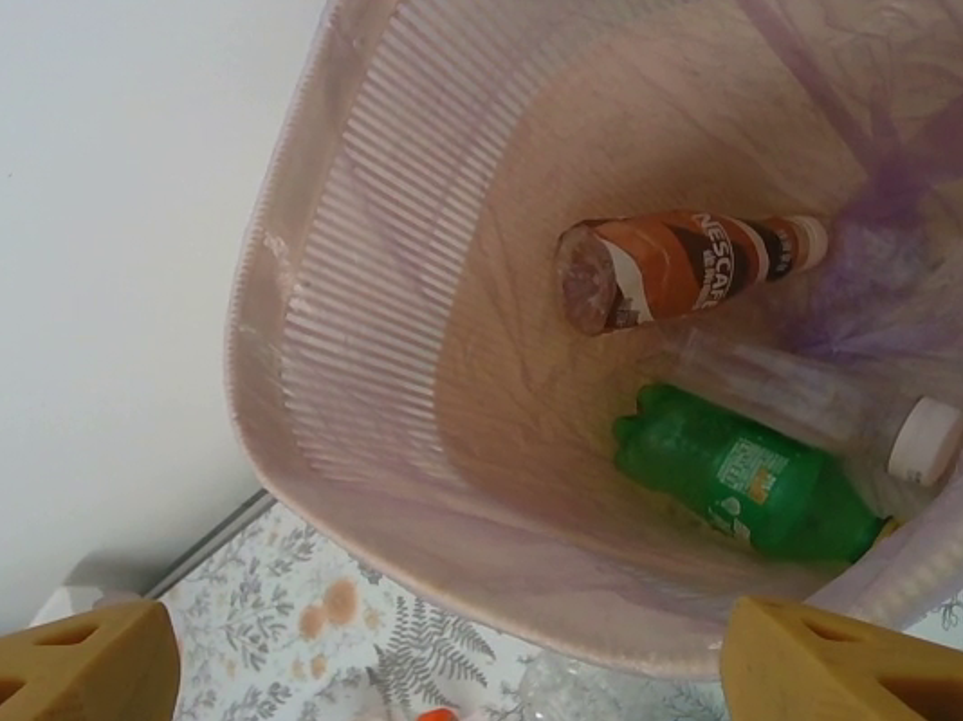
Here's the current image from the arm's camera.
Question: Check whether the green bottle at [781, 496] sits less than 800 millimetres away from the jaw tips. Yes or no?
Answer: yes

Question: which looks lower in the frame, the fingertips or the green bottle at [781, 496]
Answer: the fingertips

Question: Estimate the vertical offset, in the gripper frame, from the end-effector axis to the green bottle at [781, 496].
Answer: down 141 millimetres

